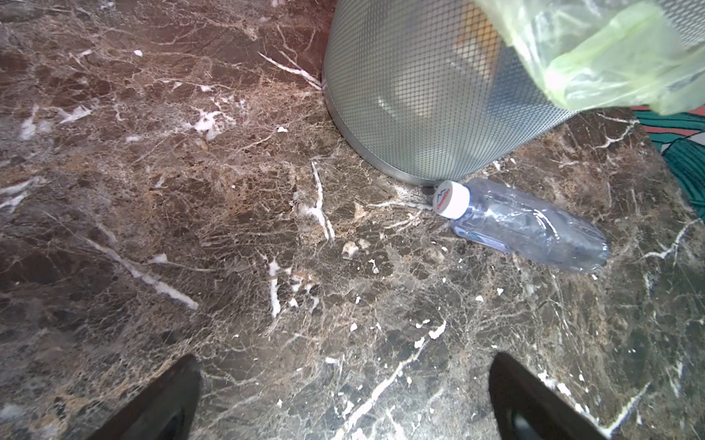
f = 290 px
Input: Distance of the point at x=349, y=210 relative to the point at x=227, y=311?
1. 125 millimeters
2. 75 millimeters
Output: 1
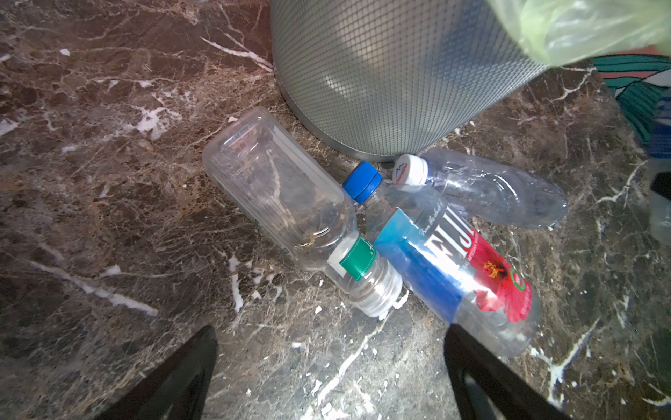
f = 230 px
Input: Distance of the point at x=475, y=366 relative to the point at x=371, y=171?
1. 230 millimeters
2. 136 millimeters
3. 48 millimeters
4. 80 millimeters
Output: 2
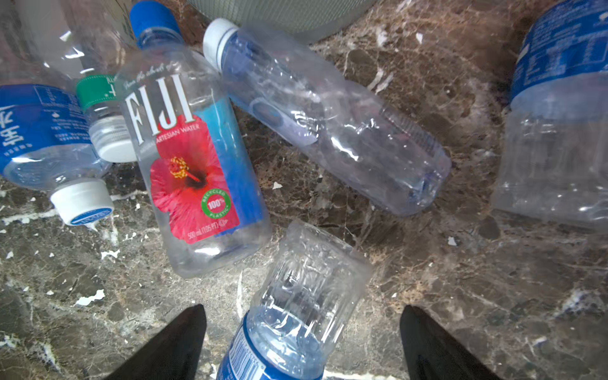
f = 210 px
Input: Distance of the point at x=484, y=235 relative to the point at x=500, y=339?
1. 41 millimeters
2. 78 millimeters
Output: 2
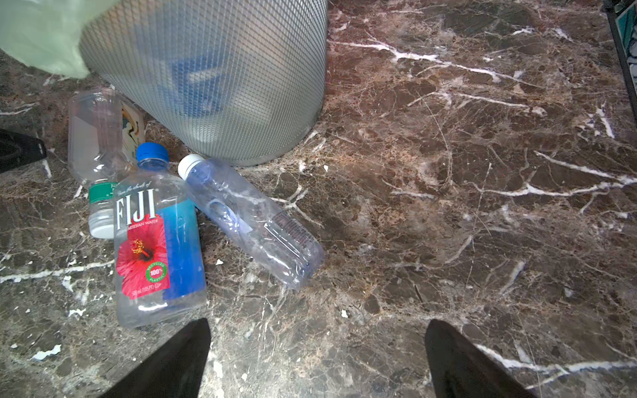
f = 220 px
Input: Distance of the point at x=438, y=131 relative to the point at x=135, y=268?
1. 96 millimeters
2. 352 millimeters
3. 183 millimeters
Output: 2
